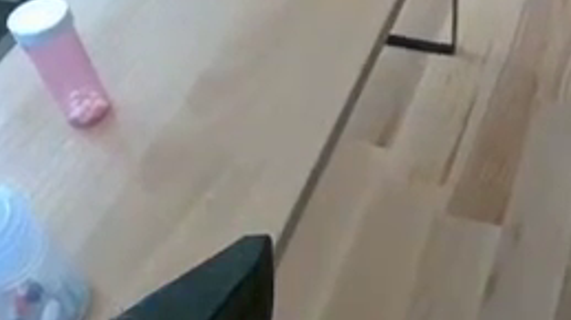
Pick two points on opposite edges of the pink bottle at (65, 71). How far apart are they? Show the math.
Real size: about 6.5 cm
Endpoints: (30, 0), (92, 125)
Size in the image = sqrt((92 - 30)^2 + (125 - 0)^2) = 140 px
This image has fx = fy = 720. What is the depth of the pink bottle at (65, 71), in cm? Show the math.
Depth = focal length * real size / size in the image = 720 * 6.5 / 140 = 33.4 cm
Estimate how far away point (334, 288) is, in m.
0.444
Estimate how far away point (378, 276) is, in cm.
44.7
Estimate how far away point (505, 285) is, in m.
0.435
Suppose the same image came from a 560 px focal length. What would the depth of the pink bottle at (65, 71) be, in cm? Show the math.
Depth = focal length * real size / size in the image = 560 * 6.5 / 140 = 26.0 cm
